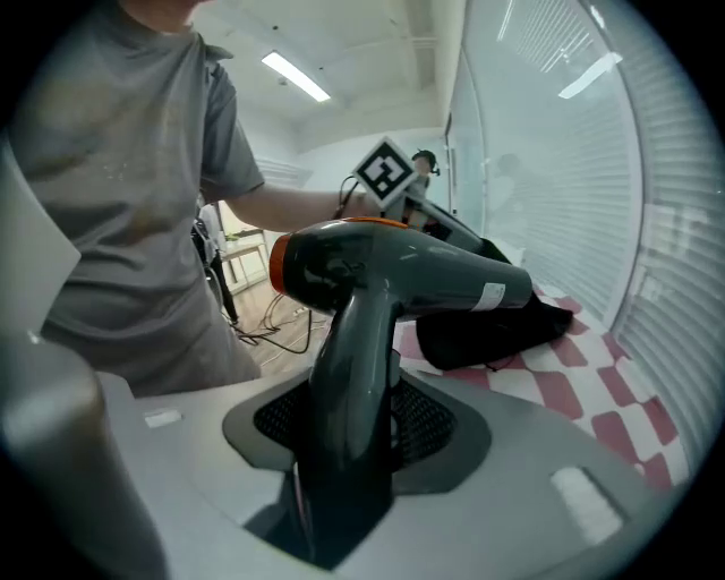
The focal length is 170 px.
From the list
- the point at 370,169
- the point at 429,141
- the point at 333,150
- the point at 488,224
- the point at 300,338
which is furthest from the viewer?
the point at 333,150

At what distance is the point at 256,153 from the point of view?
2252mm

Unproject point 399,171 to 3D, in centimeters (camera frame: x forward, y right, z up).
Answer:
(16.9, 4.2, 12.8)

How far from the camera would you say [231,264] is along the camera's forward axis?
2.60 metres

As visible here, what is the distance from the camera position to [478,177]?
104.0cm

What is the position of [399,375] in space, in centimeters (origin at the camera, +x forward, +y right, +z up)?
(9.1, 2.2, -5.2)

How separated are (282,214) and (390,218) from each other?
0.18 metres

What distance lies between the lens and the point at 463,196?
5.109 ft

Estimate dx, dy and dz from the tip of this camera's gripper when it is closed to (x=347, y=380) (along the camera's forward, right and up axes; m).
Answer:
(-0.028, 0.000, 0.006)

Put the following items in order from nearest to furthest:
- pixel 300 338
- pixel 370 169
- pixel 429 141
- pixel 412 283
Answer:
pixel 412 283, pixel 370 169, pixel 300 338, pixel 429 141

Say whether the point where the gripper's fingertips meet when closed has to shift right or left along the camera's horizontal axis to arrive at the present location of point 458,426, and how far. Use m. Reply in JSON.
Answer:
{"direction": "right", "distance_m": 0.042}

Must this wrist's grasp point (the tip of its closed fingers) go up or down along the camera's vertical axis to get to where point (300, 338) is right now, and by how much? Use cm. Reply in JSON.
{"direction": "down", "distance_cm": 41.2}

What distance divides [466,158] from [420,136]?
1.61 metres

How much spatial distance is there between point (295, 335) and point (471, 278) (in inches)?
62.62

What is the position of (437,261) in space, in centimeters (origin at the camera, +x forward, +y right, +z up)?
(10.9, 5.1, 1.6)

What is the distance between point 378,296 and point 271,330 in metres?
1.80

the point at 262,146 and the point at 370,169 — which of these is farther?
the point at 262,146

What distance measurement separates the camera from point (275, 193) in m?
0.26

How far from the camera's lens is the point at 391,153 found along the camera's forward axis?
0.16m

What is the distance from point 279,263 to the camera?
108 millimetres

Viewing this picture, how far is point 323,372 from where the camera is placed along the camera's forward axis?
0.08 meters

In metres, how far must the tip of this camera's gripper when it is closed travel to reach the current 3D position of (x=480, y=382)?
0.20

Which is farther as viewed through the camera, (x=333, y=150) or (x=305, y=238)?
(x=333, y=150)

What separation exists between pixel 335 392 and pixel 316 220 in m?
0.26

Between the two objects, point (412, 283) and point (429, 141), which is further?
point (429, 141)

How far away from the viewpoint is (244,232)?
9.026ft

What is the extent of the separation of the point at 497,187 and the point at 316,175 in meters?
3.39
